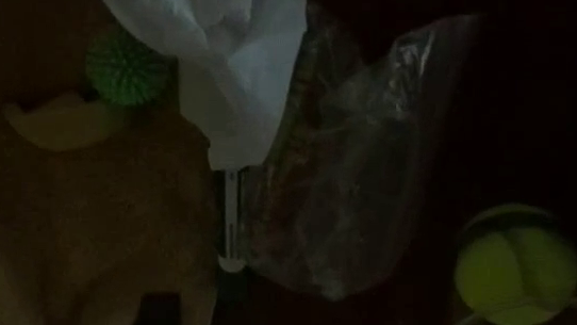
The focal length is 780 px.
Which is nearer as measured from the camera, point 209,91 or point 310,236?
point 209,91

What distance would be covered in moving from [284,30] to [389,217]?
0.402ft

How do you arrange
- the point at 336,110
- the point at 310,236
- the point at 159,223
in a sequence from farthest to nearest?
the point at 159,223
the point at 310,236
the point at 336,110

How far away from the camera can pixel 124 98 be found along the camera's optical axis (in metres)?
0.36

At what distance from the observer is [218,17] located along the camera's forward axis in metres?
0.33

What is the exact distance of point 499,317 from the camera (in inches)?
15.56

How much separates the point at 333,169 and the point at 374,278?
0.299 feet

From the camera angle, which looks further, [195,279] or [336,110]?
[195,279]

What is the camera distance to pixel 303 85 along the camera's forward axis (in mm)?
360

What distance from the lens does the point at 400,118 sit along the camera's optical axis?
14.21 inches

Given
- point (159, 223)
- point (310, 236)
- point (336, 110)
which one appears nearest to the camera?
point (336, 110)

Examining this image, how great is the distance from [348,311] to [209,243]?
9.7 centimetres

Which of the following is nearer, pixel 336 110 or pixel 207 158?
pixel 336 110

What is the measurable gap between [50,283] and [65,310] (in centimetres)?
2.4

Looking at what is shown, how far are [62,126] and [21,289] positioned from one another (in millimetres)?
145

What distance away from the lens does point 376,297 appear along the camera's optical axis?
1.533 feet

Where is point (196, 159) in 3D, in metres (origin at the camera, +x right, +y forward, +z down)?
(-0.049, 0.415, -0.001)

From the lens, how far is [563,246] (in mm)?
381

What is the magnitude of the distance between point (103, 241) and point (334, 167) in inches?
6.18

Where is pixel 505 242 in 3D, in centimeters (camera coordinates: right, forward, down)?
(10.4, 38.0, 3.9)

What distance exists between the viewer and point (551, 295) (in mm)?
379

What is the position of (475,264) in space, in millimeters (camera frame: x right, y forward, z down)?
(91, 384, 50)

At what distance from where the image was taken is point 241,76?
33.8 centimetres
